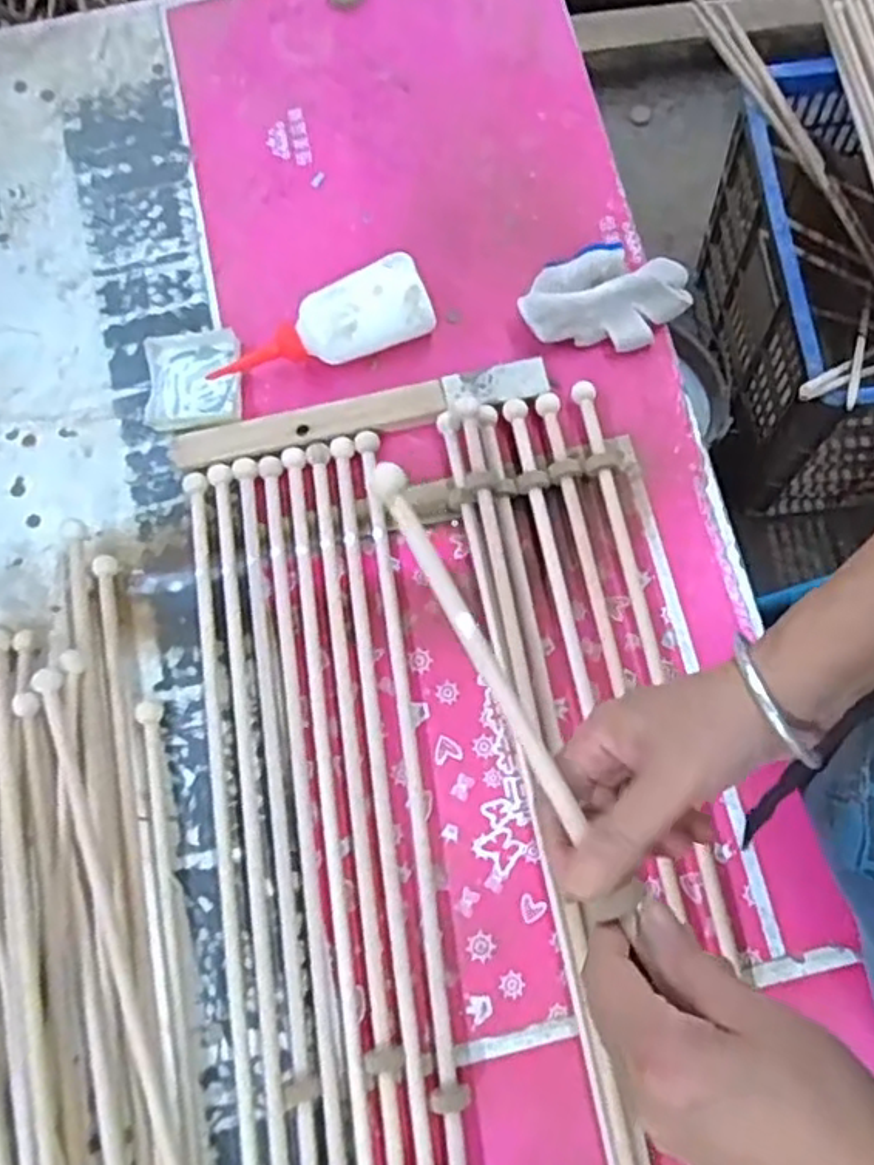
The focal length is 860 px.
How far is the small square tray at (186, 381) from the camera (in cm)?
69.0
